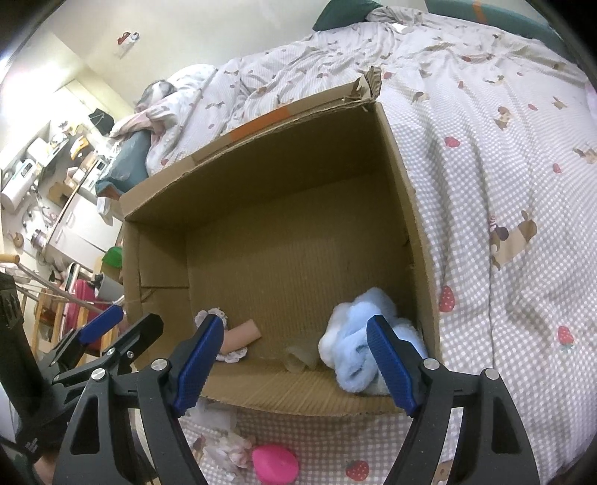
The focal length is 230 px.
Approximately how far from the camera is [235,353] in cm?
23.1

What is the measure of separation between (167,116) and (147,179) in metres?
0.403

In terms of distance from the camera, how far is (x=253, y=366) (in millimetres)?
213

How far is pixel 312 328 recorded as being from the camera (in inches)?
8.53

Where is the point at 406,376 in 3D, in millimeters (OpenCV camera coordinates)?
(39, 42, 67)

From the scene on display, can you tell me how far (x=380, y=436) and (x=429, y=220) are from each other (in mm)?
207

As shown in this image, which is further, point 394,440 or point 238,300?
point 238,300

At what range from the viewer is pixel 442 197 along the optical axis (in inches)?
7.86

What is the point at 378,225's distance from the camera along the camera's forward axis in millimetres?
203

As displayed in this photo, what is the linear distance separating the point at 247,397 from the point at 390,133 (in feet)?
0.653

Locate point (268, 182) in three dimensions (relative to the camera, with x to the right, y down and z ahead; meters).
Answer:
(-0.027, -0.072, 0.207)

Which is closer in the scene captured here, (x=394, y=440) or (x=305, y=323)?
(x=394, y=440)

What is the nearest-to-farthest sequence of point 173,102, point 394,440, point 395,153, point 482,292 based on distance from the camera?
point 395,153, point 394,440, point 482,292, point 173,102

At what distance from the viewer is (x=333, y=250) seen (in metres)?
0.219

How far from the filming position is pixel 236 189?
0.211m

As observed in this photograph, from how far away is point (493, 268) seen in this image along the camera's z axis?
0.158 metres

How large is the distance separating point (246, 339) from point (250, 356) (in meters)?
0.021

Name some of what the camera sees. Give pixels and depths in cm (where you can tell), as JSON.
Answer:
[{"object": "fluffy pale-blue plush toy", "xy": [358, 336], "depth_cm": 13.3}, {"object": "soft checked cotton bedsheet", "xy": [504, 179]}]
